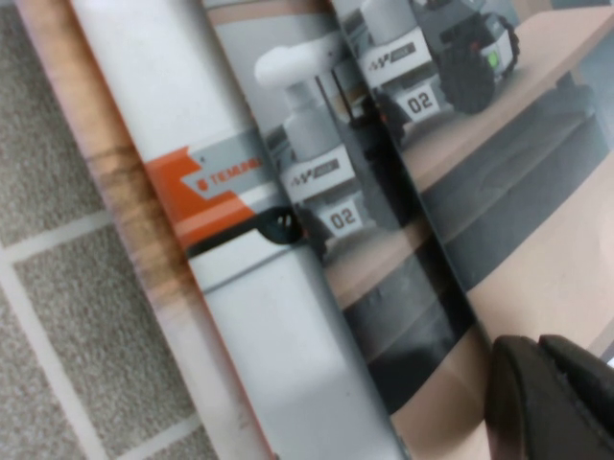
Q: Any idea how far the point at (299, 126) is from the point at (276, 412) (meters)? Number only.
A: 0.052
Q: Any idea how far the point at (407, 333) is from the point at (454, 81) (meters)? Number only.
A: 0.053
Q: Any idea how far the point at (342, 29) is from the point at (77, 317) (meters)? Number only.
A: 0.073
Q: Give the depth of the point at (77, 317) relative to the camera. (in meters) Number only.
A: 0.100
Q: how far away is the point at (407, 333) from the camera in this shot
(in meters) Number only.
A: 0.117
